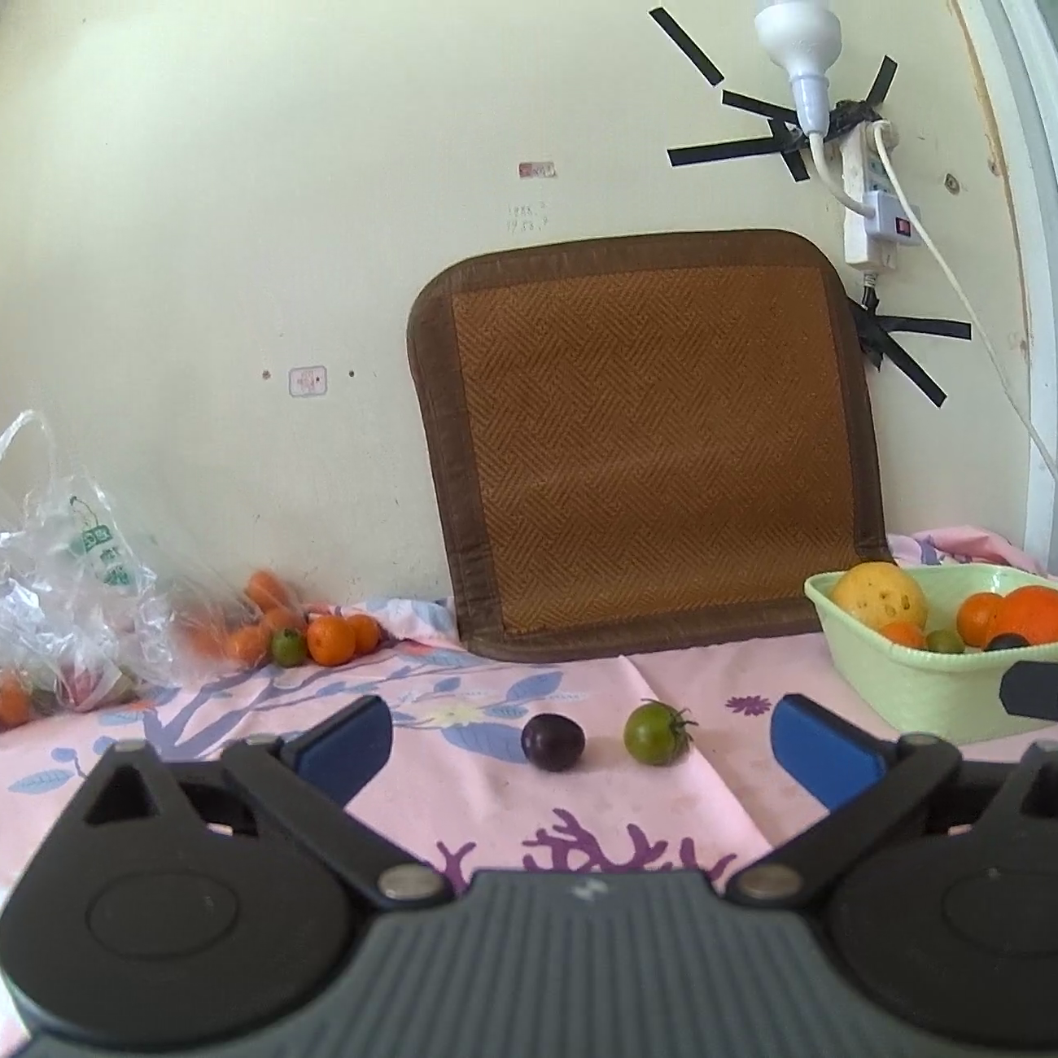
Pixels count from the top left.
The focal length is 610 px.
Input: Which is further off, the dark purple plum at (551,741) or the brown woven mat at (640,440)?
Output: the brown woven mat
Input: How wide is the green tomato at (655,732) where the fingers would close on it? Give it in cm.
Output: 3.0 cm
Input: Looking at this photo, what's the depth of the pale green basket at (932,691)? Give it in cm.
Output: 23.2 cm
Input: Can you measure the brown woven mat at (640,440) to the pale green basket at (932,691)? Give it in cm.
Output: 31.0 cm
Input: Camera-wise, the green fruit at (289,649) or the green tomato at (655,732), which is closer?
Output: the green tomato
